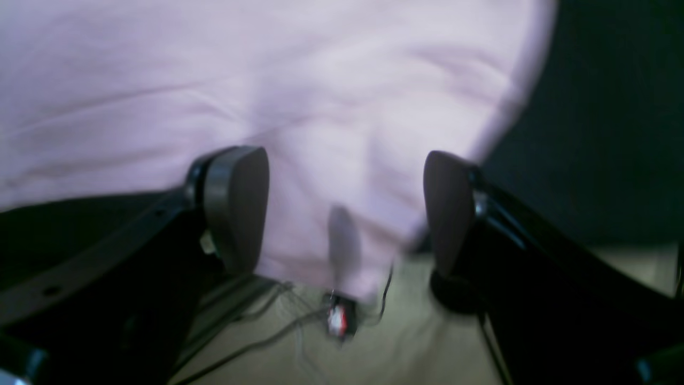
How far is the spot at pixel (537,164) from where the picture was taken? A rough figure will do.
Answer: About 179 mm.
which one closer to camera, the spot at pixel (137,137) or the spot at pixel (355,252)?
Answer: The spot at pixel (355,252).
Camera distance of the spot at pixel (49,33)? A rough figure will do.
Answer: About 270 mm.
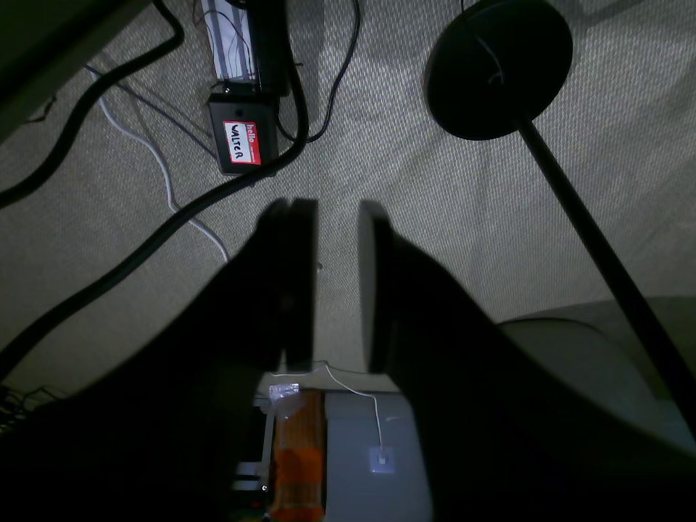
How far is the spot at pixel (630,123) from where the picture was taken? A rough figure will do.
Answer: About 682 mm.
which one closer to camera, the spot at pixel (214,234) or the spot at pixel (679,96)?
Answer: The spot at pixel (679,96).
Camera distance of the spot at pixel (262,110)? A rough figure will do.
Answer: About 576 mm.
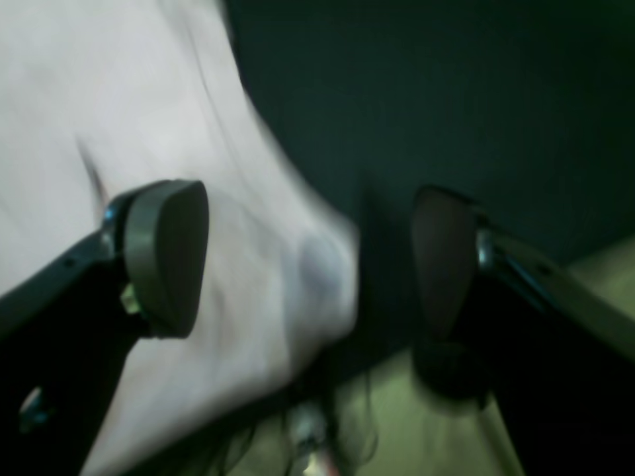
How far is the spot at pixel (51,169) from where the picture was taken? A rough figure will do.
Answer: About 225 mm.
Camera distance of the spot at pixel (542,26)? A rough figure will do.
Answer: About 171 mm.
